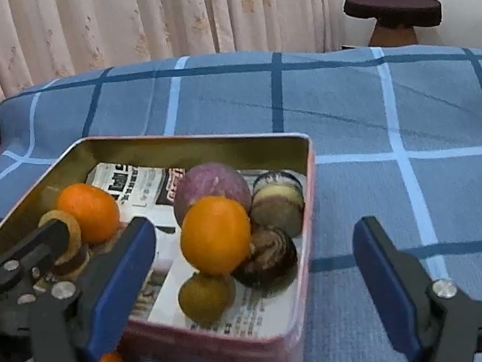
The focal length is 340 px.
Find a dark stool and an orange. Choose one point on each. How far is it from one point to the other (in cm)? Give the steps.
Dark stool: at (397, 13), depth ≈ 168.0 cm
Orange: at (214, 241), depth ≈ 15.4 cm
Offset in the image plane ≈ 111.8 cm
Depth offset = 168.0 - 15.4 = 152.6 cm
Distance = sqrt(offset in the image plane^2 + depth offset^2) = sqrt(111.8^2 + 152.6^2) = 189.2 cm
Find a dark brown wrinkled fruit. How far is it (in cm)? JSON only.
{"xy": [272, 263], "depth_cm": 17.2}
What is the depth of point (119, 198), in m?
0.26
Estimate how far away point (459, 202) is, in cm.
20.5
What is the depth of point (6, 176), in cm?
31.3
